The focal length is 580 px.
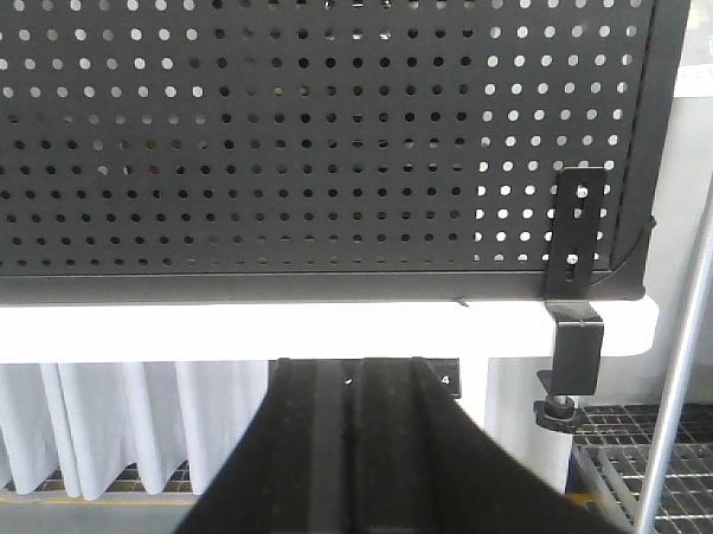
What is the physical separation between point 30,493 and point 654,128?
1.373 metres

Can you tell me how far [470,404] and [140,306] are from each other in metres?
0.243

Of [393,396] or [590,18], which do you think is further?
[590,18]

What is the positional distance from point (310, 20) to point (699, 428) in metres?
1.396

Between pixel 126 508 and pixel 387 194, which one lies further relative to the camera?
pixel 126 508

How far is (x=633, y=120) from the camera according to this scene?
1.206ft

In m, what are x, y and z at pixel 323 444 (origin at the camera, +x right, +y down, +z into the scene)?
(-0.005, 0.025, 0.084)

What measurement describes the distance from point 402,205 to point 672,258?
1.101 metres

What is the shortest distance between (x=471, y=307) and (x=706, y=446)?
1.088 metres

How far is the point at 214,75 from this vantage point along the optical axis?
13.82 inches

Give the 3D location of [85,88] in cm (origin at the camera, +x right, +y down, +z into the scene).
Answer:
(-16.4, -10.9, 35.3)

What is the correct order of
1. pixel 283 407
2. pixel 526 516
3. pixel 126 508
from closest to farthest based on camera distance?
1. pixel 526 516
2. pixel 283 407
3. pixel 126 508

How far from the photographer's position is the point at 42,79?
351 mm

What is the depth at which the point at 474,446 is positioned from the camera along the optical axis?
0.081 metres

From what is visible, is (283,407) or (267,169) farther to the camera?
(267,169)

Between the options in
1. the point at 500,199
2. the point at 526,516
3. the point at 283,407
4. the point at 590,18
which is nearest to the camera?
the point at 526,516

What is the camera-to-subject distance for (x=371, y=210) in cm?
38.9

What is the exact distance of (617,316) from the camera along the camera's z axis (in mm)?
395

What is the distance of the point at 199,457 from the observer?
1.201m

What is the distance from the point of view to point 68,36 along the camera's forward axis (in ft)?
1.119

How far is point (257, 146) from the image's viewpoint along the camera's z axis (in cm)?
37.3

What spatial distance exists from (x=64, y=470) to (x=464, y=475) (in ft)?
4.562

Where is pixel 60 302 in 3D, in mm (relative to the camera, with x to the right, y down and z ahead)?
(-207, 25, 414)
